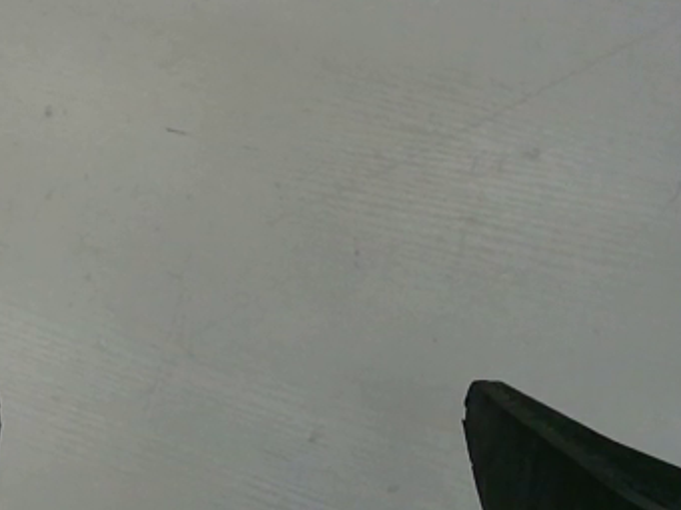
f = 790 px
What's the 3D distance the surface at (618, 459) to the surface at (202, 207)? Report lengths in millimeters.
About 256 mm, straight-line.
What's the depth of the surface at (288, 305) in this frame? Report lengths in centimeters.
Close to 33.5 cm.
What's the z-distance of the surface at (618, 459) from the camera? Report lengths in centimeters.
Roughly 10.6 cm.
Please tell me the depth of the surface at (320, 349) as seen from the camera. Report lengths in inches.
It's 13.1 in away.
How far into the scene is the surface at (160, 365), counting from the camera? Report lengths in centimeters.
Looks like 33.9 cm.
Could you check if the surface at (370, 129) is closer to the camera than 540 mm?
yes
